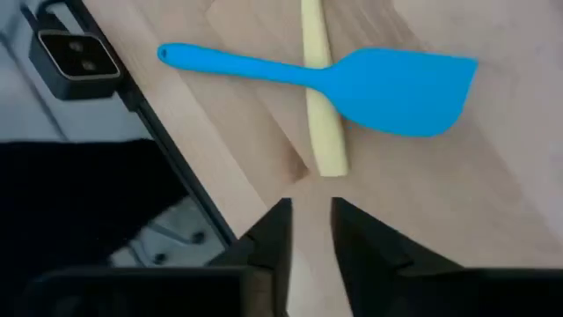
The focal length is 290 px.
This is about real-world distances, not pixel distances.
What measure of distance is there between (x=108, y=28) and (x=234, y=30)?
0.417 feet

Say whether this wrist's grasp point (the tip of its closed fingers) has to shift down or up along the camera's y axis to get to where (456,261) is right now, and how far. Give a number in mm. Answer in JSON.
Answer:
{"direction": "down", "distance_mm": 38}

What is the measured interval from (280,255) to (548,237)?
151mm

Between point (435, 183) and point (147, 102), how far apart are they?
0.224 meters

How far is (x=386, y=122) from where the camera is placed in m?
0.134

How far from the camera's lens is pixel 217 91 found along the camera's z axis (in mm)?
203

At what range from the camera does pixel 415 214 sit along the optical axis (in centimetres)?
16.4

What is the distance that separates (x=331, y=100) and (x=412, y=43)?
4.8 cm

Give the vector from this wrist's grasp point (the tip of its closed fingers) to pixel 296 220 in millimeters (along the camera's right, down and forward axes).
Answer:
(0, 24, 95)

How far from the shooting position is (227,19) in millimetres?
183

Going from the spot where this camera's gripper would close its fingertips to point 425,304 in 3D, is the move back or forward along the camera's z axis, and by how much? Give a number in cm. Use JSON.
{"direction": "back", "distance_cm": 6.2}

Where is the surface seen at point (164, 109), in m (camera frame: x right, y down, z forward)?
(-0.097, -0.042, 0.233)

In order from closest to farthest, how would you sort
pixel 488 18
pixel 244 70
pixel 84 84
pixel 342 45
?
pixel 488 18 → pixel 342 45 → pixel 244 70 → pixel 84 84

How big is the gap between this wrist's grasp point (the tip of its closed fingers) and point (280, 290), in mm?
48

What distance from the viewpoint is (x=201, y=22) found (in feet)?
0.631

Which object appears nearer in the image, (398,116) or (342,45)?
(398,116)

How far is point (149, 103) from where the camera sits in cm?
23.8

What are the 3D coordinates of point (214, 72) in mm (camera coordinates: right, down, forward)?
(-45, -59, 188)

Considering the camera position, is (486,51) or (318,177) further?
(318,177)

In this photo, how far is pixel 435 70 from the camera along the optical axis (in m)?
0.118

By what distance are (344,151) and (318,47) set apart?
61mm

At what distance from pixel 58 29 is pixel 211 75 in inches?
5.14

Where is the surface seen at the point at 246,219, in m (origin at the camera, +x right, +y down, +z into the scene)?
(-0.028, 0.047, 0.228)

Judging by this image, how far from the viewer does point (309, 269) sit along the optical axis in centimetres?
21.3

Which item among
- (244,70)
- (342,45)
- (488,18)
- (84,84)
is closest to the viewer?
(488,18)

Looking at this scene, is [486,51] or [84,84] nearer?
[486,51]

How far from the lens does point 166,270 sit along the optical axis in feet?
0.118
